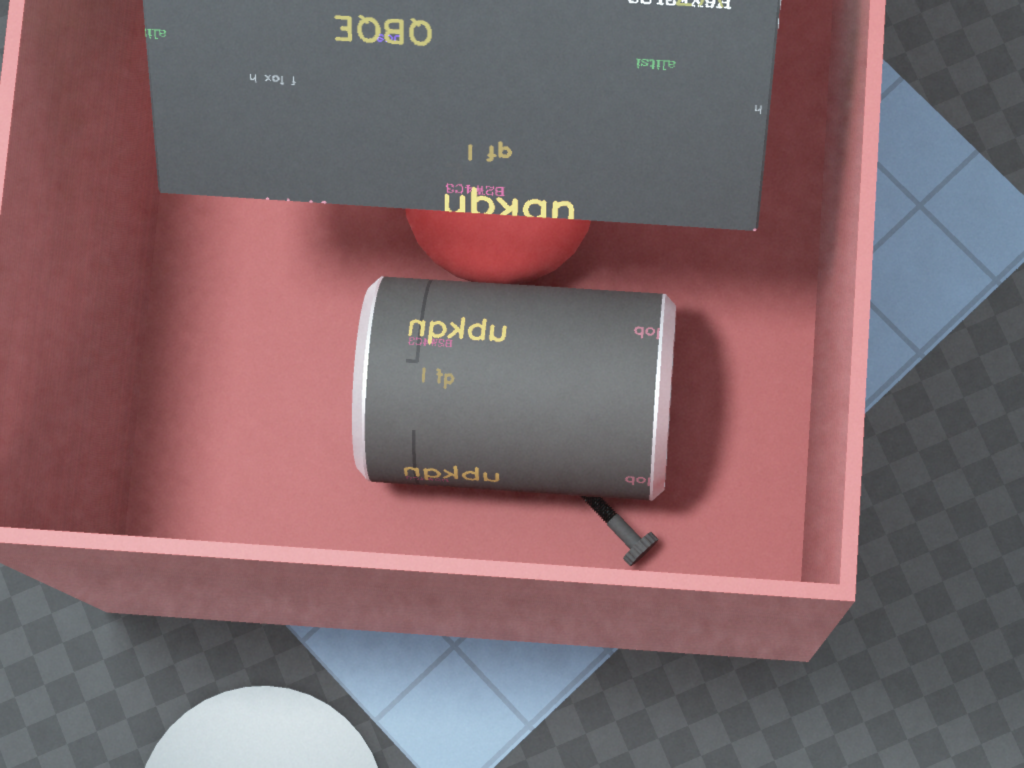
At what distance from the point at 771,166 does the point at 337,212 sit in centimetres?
16.5

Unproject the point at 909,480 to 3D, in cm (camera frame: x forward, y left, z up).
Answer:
(95.1, -14.7, -3.6)

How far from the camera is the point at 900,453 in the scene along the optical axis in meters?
0.953

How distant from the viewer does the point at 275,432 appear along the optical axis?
3.164 ft

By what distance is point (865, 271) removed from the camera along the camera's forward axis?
742 millimetres

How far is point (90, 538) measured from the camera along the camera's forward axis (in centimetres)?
74.0

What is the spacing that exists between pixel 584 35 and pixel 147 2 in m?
0.129

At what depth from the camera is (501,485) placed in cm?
91.2

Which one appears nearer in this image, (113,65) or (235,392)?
(113,65)

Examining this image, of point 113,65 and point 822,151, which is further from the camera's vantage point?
point 822,151

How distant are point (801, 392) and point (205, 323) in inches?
8.87

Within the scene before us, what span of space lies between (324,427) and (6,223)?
222 mm

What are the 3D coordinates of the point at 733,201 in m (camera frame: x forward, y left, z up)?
(0.785, -0.068, 0.056)

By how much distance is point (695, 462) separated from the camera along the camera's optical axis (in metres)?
0.954

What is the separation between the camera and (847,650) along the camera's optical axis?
3.087ft

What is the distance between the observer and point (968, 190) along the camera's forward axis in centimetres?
97.0

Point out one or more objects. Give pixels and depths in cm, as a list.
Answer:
- can [513,387]: 88.8 cm

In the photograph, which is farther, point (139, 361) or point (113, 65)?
point (139, 361)
